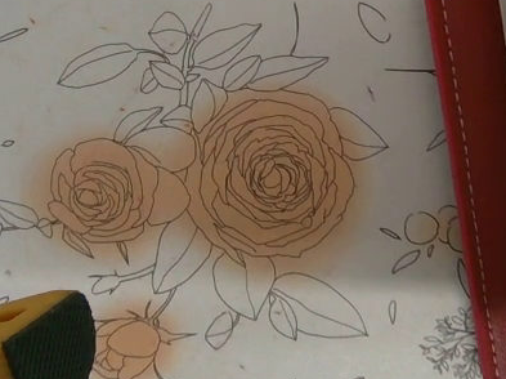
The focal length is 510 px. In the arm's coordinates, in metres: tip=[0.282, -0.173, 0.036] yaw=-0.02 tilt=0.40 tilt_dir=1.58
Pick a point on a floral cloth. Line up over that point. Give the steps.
Floral cloth: pixel (180, 121)
Where the gripper would land: (334, 264)
Gap right in the image: about -0.036 m
Gap up in the image: about 0.036 m
Image right, in the arm's axes = (cos(yaw), sin(yaw)) = (cos(-0.02), sin(-0.02)) = (1.000, -0.020)
Image up, in the arm's axes = (-sin(yaw), cos(yaw)) = (0.020, 1.000)
Move = gap right * image right + gap up * image up = -0.036 * (1.000, -0.020) + 0.036 * (0.020, 1.000) = (-0.035, 0.037) m
Target = tip + move = (0.282, -0.173) + (-0.035, 0.037) = (0.247, -0.136) m
Length of the move = sqrt((-0.035)^2 + 0.037^2) = 0.051 m
Lined up already (within 0.02 m)? 0.051 >= 0.02, so no
